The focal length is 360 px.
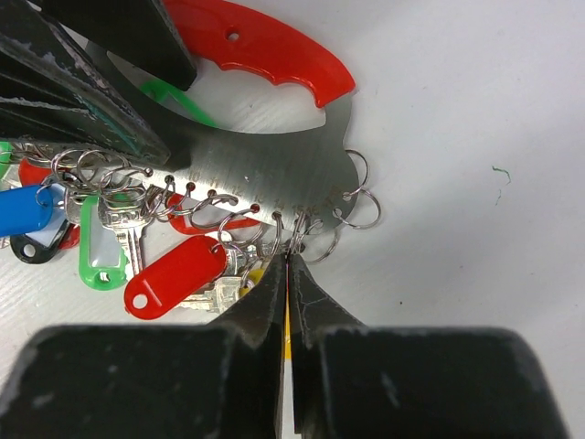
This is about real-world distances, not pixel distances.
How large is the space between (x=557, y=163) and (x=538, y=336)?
82 millimetres

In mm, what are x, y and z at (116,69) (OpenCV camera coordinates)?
(-80, -69, 161)

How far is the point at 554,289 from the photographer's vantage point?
166 mm

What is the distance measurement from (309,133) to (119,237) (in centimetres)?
10.1

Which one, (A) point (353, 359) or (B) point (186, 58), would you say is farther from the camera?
(B) point (186, 58)

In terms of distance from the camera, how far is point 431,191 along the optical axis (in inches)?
6.48

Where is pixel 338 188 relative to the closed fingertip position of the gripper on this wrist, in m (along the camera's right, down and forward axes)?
(0.023, -0.031, 0.014)

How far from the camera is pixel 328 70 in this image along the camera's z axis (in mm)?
159

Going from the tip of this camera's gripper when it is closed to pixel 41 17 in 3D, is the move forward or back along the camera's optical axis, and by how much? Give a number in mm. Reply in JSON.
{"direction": "back", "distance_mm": 59}

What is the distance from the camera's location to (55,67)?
0.094 meters

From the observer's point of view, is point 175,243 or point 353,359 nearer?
point 353,359

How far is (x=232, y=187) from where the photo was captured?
165 millimetres

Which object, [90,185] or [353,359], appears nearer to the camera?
[353,359]

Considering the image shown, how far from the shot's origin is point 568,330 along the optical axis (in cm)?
16.8

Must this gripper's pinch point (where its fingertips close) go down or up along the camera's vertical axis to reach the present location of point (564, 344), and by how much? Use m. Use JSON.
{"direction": "down", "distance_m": 0.042}

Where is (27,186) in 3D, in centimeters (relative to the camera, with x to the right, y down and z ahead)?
(-12.2, -1.6, 16.3)

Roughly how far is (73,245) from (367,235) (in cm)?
14.2

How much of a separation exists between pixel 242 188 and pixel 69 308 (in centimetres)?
10.7

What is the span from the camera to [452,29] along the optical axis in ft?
0.519

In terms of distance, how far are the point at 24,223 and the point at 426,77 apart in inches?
7.67

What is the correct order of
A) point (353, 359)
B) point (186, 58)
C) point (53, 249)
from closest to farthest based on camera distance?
point (353, 359), point (186, 58), point (53, 249)

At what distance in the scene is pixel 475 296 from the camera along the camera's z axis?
0.168m

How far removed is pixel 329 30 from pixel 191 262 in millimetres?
122

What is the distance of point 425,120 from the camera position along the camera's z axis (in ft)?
0.532

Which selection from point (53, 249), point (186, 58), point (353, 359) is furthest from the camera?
point (53, 249)

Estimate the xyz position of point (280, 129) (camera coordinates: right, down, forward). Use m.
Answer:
(-0.006, -0.042, 0.165)

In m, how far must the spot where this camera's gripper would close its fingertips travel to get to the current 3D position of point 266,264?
0.023
